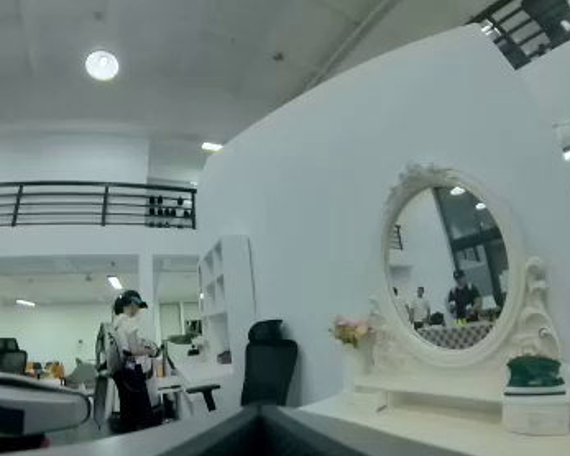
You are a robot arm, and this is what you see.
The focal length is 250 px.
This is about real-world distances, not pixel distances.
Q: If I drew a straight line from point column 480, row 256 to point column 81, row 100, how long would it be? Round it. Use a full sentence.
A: The estimated distance from point column 81, row 100 to point column 480, row 256 is 6.0 metres.
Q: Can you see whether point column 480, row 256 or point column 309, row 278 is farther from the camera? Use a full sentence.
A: Comparing point column 309, row 278 and point column 480, row 256, the more distant object is point column 309, row 278.
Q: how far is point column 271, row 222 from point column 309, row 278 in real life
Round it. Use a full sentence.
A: Between point column 309, row 278 and point column 271, row 222, the distance is 0.6 metres.
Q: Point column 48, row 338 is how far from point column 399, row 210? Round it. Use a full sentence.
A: Between point column 399, row 210 and point column 48, row 338, the distance is 6.8 metres.
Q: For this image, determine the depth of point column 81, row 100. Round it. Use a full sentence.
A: The camera is separated from point column 81, row 100 by 3.8 metres.
